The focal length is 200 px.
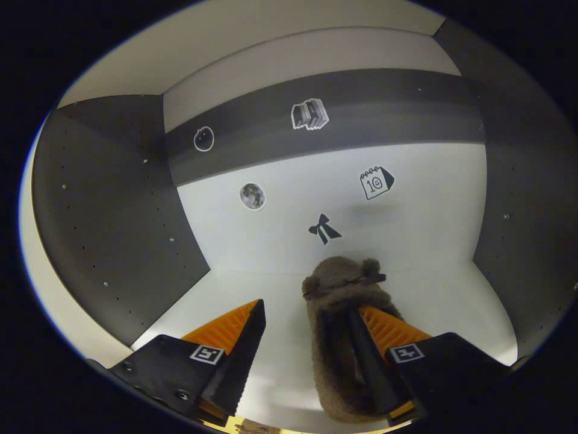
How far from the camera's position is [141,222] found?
23.9cm

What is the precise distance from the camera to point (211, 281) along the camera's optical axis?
12.92 inches

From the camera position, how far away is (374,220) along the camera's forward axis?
229 mm

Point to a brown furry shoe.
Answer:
(340, 301)

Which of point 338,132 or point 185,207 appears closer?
point 338,132

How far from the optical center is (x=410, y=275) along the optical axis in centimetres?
22.7

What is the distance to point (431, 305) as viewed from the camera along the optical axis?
15.9 centimetres

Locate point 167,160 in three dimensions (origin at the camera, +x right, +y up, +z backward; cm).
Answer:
(-23.1, 12.1, -29.2)

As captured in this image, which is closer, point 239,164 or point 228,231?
point 239,164

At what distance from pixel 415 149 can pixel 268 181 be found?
195mm

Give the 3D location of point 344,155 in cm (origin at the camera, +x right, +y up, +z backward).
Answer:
(6.4, 8.3, -21.1)

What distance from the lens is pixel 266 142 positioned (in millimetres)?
234

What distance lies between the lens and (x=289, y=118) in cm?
21.3

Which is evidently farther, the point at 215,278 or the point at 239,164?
the point at 215,278

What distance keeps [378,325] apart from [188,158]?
1.149ft

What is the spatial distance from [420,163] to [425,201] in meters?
0.056

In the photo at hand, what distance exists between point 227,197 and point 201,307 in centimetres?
20.5

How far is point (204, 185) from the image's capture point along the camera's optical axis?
0.291 m
